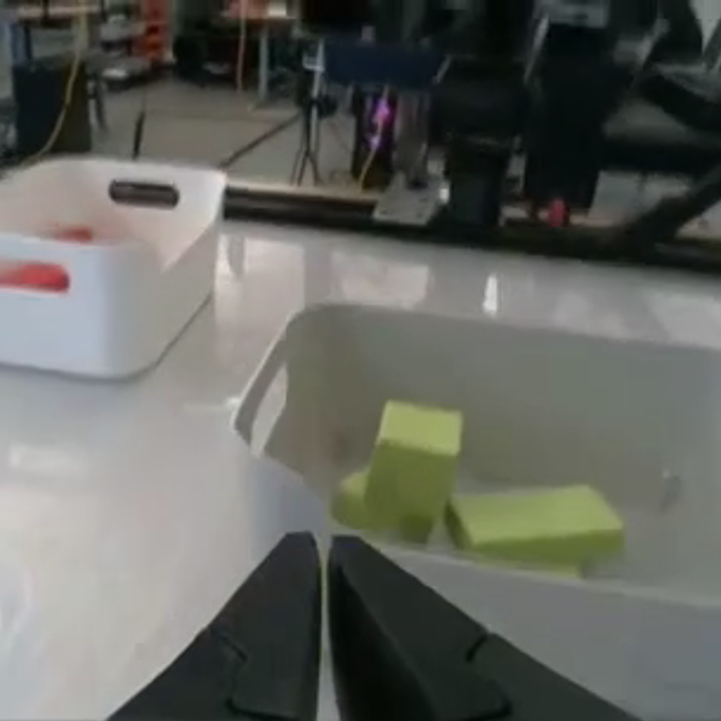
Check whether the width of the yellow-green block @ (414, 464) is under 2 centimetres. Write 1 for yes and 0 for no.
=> 0
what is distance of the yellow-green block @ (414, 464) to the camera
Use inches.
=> 11.2 inches
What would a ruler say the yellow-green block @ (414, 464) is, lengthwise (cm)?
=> 4.4 centimetres
